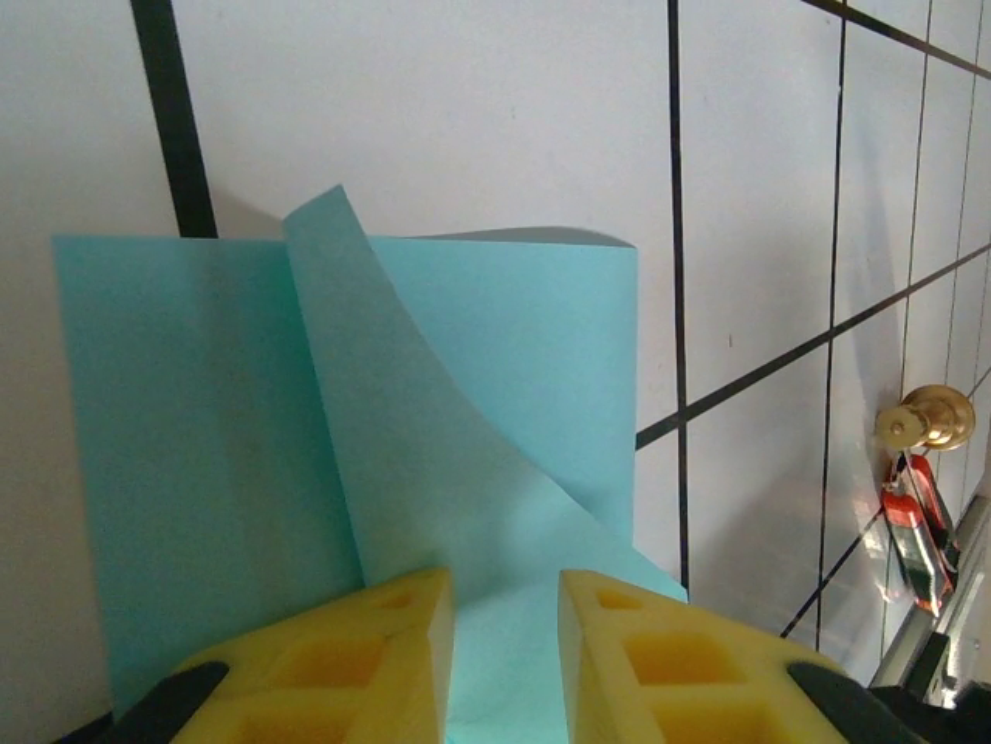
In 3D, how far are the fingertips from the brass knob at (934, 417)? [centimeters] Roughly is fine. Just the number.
26

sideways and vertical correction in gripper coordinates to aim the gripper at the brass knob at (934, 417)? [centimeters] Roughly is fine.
right 19, then down 6

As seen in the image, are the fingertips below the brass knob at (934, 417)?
yes

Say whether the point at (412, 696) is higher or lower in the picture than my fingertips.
lower

